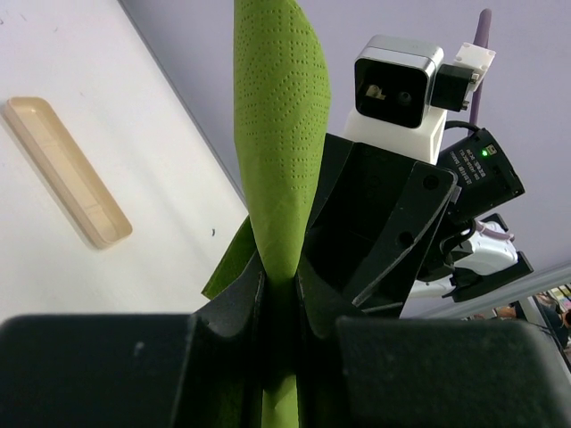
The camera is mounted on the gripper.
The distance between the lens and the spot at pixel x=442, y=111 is 19.5 centimetres.
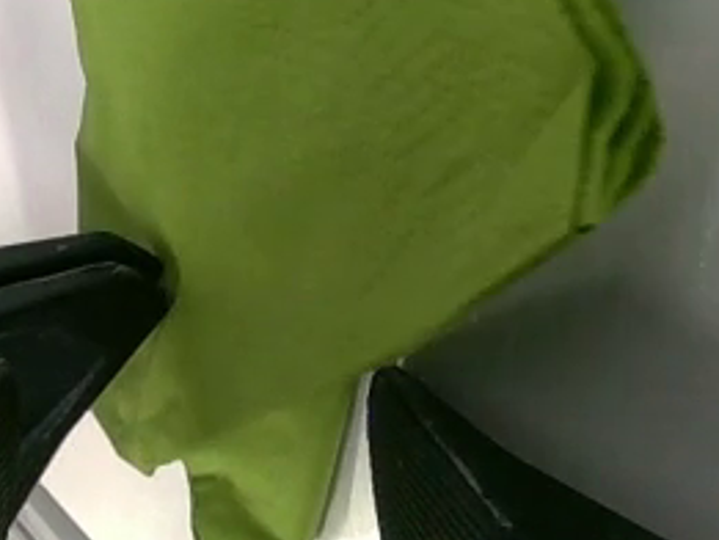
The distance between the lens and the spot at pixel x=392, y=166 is 12.2 centimetres.
